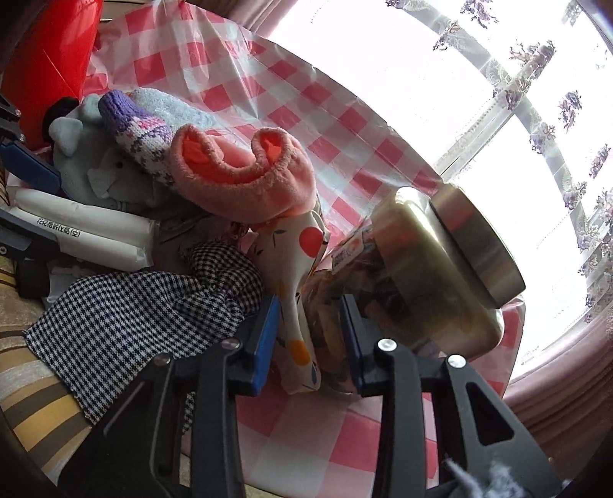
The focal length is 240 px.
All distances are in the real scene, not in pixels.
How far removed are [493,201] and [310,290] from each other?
69.2cm

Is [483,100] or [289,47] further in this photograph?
[289,47]

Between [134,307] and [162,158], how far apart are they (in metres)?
0.091

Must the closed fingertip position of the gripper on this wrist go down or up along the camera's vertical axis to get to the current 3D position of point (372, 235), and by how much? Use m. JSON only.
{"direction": "up", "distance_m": 0.038}

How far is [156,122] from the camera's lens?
0.128 metres

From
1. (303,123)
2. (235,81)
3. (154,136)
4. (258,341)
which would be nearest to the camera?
(258,341)

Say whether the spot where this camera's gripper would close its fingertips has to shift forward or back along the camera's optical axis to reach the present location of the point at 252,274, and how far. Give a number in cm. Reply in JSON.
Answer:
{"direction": "forward", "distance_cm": 2.2}

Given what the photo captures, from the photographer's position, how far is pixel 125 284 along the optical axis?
103 millimetres

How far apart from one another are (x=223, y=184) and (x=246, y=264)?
5.7cm

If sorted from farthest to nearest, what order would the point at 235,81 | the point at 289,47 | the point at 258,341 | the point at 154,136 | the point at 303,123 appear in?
1. the point at 289,47
2. the point at 303,123
3. the point at 235,81
4. the point at 154,136
5. the point at 258,341

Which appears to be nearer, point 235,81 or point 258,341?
point 258,341

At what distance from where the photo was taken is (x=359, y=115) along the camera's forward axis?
493mm

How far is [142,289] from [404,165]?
0.545 metres

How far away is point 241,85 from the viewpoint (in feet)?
1.316

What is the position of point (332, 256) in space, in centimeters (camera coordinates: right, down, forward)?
(1.6, 1.3, 16.7)

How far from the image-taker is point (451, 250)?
10.5 centimetres

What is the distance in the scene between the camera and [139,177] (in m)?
0.132

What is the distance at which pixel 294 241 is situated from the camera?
137 millimetres

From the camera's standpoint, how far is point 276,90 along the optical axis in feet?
1.521

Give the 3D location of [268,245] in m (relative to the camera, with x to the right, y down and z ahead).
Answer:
(-0.028, 0.004, 0.154)

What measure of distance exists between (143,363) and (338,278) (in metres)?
0.127

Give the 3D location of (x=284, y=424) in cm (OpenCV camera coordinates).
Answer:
(-1.9, 13.2, 12.8)

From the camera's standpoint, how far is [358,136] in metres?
0.492

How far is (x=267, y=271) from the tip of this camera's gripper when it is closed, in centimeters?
3.9

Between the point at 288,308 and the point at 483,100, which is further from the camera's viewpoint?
the point at 483,100

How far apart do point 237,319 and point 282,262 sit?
0.141ft

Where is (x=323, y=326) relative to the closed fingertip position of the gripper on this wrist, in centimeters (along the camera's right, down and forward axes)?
(0.8, 2.3, 2.2)
